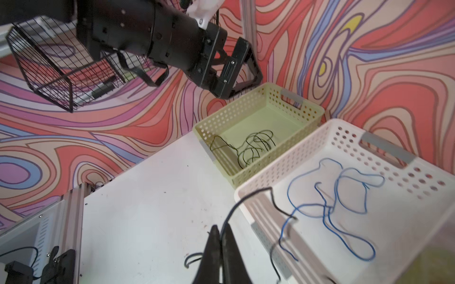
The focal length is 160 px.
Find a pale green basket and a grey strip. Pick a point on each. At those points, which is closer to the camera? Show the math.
Pale green basket: pixel (259, 111), depth ≈ 56.1 cm
Grey strip: pixel (286, 93), depth ≈ 47.0 cm
Depths: 47.0 < 56.1
Closer to the camera: grey strip
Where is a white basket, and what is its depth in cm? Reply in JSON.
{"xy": [389, 224], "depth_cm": 28.7}
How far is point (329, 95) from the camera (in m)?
0.439
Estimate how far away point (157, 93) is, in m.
0.526
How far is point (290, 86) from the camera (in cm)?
54.0
